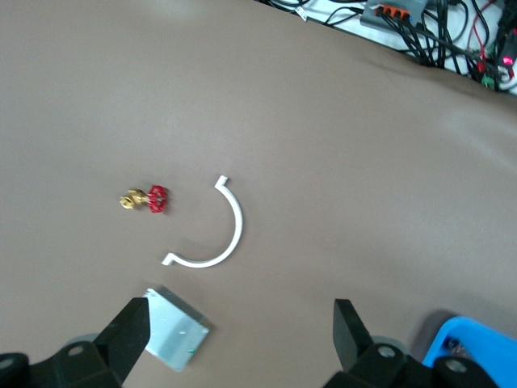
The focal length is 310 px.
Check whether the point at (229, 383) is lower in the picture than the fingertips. Yes.
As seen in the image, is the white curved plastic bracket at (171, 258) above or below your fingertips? Above.
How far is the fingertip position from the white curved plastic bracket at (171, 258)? 44.0 centimeters.
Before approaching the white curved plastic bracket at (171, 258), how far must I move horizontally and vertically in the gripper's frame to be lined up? 15.4 centimeters to the left, then 8.5 centimeters down.
